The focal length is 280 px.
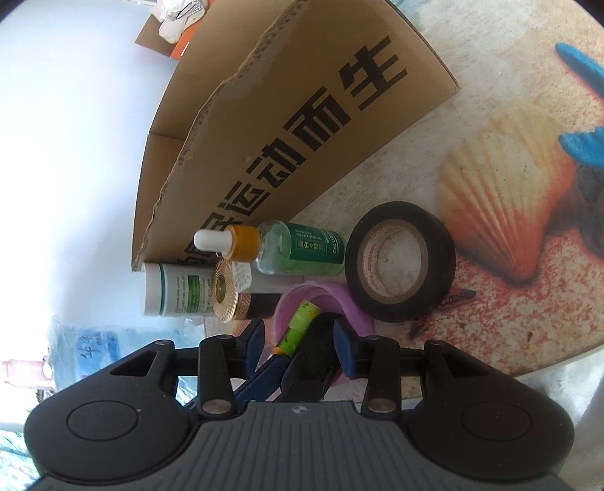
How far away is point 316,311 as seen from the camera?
160 mm

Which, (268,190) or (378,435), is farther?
(268,190)

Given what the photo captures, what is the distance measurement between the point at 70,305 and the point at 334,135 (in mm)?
843

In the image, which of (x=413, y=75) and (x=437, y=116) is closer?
(x=413, y=75)

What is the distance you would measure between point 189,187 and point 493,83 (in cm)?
18.3

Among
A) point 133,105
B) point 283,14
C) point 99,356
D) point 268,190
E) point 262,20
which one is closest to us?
point 283,14

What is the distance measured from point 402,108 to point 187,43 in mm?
1282

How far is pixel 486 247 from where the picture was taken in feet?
0.362

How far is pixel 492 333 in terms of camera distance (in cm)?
10.4

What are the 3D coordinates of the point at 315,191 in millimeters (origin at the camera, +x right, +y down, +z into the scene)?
(11, -46, 194)

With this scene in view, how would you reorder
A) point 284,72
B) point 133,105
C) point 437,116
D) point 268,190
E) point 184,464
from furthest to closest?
point 133,105, point 268,190, point 437,116, point 284,72, point 184,464

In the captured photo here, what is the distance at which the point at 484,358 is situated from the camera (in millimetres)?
105

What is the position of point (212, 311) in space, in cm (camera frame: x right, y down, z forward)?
(-8.1, 5.0, 25.1)

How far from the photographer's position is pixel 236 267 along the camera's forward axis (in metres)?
0.198

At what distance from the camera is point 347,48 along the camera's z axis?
3.50 inches

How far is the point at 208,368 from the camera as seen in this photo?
0.071 meters

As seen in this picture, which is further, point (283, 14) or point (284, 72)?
point (284, 72)

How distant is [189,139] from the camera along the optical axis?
4.71 inches

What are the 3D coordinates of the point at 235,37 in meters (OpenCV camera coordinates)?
(-0.069, -0.233, 0.228)

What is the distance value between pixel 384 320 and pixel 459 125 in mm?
111

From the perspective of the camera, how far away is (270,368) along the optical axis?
0.136 meters

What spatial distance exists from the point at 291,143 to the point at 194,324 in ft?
1.898

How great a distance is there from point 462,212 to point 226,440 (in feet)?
0.439
